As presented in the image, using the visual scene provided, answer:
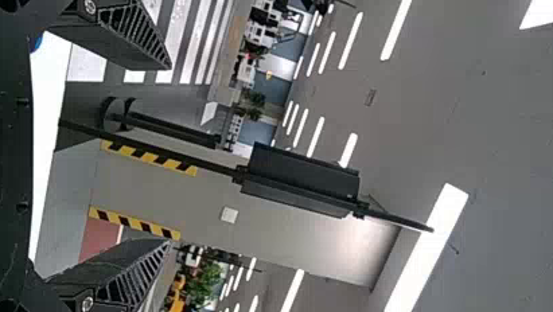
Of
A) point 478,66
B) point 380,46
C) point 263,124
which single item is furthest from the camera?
point 263,124

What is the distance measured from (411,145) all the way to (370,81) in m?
1.83

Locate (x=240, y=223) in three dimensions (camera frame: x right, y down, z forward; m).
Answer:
(-0.306, 0.572, 2.456)

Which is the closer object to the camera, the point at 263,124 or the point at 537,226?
the point at 537,226

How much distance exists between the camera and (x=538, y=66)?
1766 millimetres

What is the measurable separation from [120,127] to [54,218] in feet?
2.76

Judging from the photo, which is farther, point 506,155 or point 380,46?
point 380,46

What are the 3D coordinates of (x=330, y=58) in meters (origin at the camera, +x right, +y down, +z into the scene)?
(1.366, -2.484, 7.375)

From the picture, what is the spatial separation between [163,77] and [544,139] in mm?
3258

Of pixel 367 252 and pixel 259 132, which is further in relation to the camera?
pixel 259 132

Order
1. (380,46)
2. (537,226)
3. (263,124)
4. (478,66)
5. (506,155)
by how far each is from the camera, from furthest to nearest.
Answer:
(263,124) → (380,46) → (478,66) → (506,155) → (537,226)

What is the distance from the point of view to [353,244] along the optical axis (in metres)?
2.58

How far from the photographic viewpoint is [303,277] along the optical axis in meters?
4.54

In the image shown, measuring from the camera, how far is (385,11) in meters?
4.62

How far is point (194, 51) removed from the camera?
4.09 metres

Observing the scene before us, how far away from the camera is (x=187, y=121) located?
5001 millimetres

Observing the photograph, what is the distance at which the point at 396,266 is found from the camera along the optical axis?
2.50 meters

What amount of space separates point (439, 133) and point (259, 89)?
8.27 metres

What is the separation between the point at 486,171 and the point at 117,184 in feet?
8.80

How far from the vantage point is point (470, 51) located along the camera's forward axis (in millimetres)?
2406

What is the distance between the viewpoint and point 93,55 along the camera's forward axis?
5.996 feet

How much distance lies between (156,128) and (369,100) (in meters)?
2.99

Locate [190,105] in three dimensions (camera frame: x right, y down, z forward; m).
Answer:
(-1.419, -0.833, 4.800)
